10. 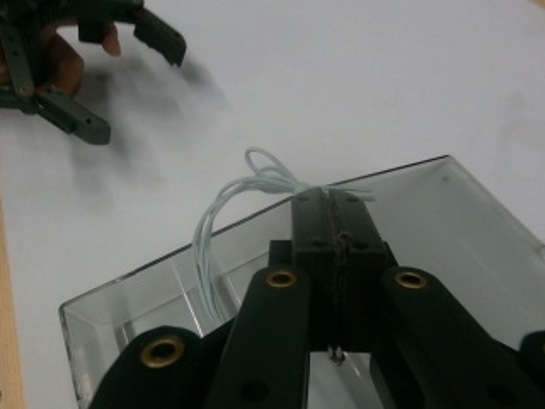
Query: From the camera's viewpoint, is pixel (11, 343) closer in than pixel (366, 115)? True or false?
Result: True.
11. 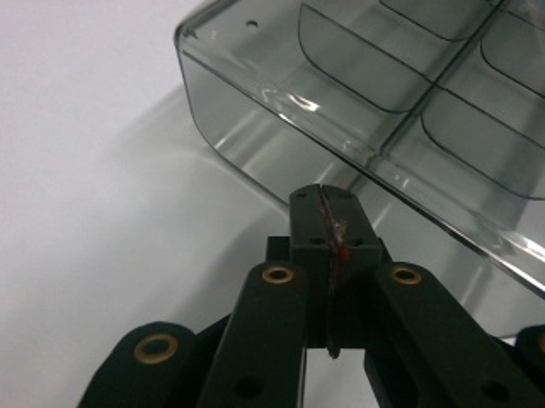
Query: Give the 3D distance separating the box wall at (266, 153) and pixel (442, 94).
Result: About 8.8 cm.
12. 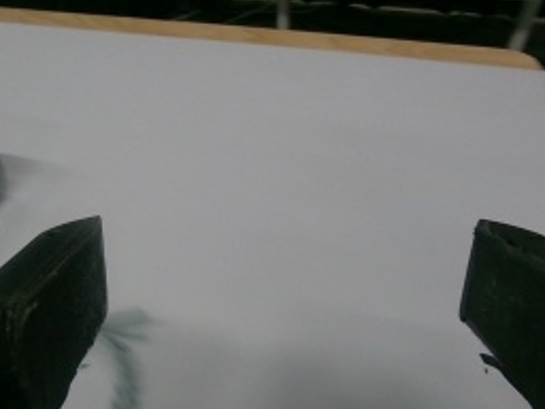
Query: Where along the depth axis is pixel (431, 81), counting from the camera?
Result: About 32.1 cm.
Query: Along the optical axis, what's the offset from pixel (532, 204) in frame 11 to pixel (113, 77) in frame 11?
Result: About 2.5 cm.
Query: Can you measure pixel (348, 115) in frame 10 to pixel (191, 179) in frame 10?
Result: About 12.8 cm.
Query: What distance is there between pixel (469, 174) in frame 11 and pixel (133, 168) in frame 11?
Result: About 12.5 cm.
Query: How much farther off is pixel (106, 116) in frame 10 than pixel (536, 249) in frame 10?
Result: About 8.1 cm.
